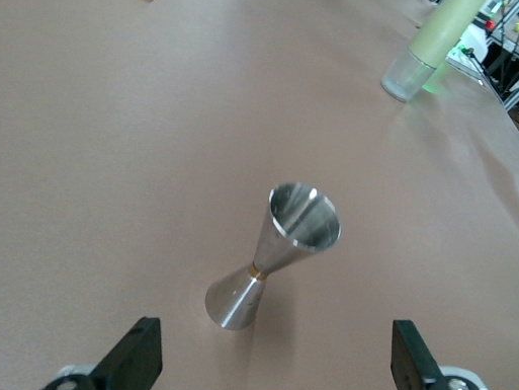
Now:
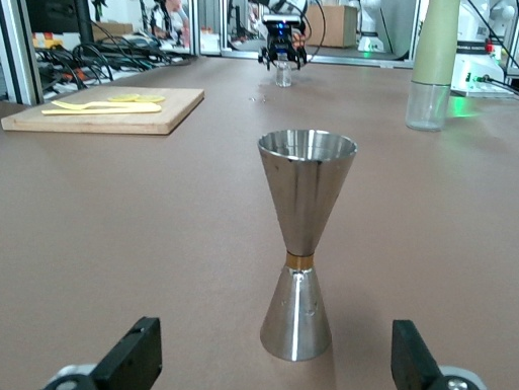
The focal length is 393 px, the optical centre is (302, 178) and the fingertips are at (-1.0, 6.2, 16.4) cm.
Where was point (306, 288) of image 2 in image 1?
[254, 291]
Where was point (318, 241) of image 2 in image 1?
[277, 270]
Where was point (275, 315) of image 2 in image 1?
[224, 298]
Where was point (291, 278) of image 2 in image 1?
[247, 279]
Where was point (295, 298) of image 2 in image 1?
[243, 292]
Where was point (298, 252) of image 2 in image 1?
[261, 270]
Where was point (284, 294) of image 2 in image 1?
[236, 286]
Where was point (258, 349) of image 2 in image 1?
[202, 312]
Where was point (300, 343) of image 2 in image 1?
[234, 320]
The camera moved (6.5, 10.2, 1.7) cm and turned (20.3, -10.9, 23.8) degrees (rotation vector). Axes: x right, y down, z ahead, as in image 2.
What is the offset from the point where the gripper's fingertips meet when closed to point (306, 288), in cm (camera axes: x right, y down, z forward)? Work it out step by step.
Same point in image 1: (254, 291)
Lens distortion: small
Without the rotation = (254, 291) rotated by (-20.3, 10.9, -23.8) degrees = (418, 460)
Disparity in y = 460 - 288 = 172 px
Pixels from centre = 460 - 178 = 282 px
Depth = (focal length × move down - pixels from centre × move ahead) / disparity = (393 × 10.2 - 282 × 1.7) / 172 = (4008.6 - 479.4) / 172 = 3529.2 / 172 = 20.5 cm
Right of the camera = (x - centre x) × depth / focal length = (306 - 302) × 20.5 / 393 = 0.2 cm
Down from the camera = (y - centre y) × depth / focal length = (288 - 178) × 20.5 / 393 = 5.7 cm
Offset = (right, down, depth) - fingertips = (0.2, 5.7, 20.5) - (-1.0, 6.2, 16.4) = (1.2, -0.5, 4.1) cm
Between the fingers? no
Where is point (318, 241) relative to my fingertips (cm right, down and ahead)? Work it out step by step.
Same point in image 1: (277, 270)
Lens distortion: small
Without the rotation = (277, 270) rotated by (-20.3, 10.9, -23.8) degrees = (432, 423)
Disparity in y = 423 - 241 = 182 px
Pixels from centre = 423 - 178 = 245 px
Depth = (focal length × move down - pixels from centre × move ahead) / disparity = (393 × 10.2 - 245 × 1.7) / 182 = (4008.6 - 416.5) / 182 = 3592.1 / 182 = 19.7 cm
Right of the camera = (x - centre x) × depth / focal length = (318 - 302) × 19.7 / 393 = 0.8 cm
Down from the camera = (y - centre y) × depth / focal length = (241 - 178) × 19.7 / 393 = 3.2 cm
Offset = (right, down, depth) - fingertips = (0.8, 3.2, 19.7) - (-1.0, 6.2, 16.4) = (1.8, -3.0, 3.3) cm
Between the fingers? no
